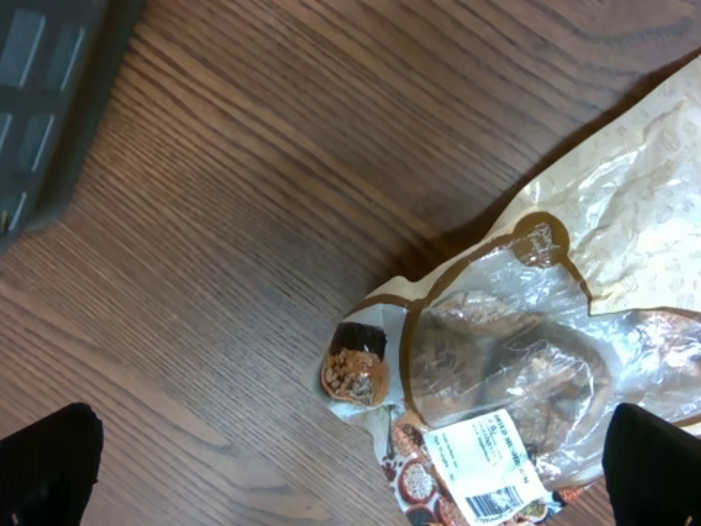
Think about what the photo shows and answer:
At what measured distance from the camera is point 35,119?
0.19 m

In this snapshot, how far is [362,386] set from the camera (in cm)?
20.2

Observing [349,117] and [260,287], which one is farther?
[260,287]

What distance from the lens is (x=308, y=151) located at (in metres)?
0.22

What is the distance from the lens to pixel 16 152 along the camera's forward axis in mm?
186

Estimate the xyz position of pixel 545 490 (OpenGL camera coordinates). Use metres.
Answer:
(0.086, -0.101, -0.209)

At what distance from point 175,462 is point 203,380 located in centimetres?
5.9

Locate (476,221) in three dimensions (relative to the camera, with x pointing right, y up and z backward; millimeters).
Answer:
(57, 19, -216)

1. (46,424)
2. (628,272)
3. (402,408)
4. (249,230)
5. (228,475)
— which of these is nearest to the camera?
(46,424)

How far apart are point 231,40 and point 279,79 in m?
0.03

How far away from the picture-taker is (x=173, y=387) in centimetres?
26.6

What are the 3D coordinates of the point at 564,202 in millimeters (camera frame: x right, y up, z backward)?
(86, 24, -190)

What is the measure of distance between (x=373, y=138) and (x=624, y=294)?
0.404 ft

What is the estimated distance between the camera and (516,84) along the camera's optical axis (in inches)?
7.91

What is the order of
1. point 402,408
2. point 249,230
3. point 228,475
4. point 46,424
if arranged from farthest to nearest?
point 228,475 > point 249,230 > point 402,408 > point 46,424

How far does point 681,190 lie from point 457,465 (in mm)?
143

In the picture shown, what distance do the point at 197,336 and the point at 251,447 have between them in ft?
0.23

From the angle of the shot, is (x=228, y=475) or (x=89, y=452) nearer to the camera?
(x=89, y=452)

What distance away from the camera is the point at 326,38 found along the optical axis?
21.2 centimetres

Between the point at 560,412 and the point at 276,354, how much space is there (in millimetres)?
137

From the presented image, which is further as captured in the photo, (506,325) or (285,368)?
(285,368)

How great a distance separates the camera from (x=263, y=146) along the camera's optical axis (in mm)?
227

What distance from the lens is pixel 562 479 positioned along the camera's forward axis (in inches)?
8.22
